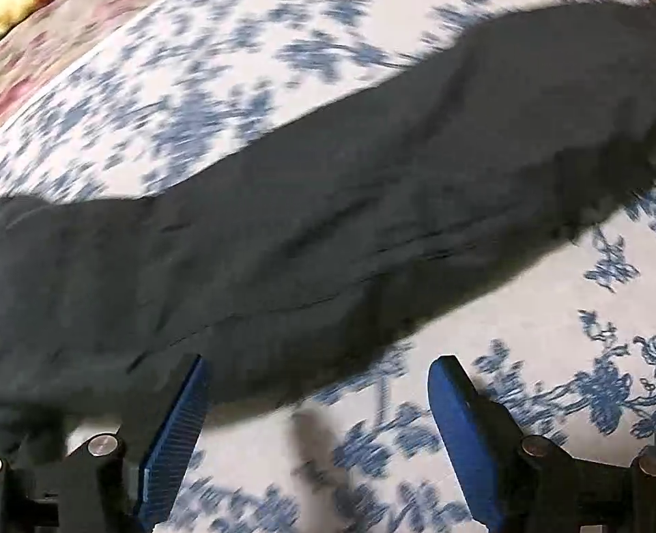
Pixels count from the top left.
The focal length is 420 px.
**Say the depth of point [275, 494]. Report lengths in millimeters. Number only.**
122

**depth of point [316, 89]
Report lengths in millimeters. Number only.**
188

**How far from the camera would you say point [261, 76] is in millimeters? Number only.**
207

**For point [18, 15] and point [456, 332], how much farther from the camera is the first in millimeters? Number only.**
741

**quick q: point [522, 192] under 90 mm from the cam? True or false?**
false

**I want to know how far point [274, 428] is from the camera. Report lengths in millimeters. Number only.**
133

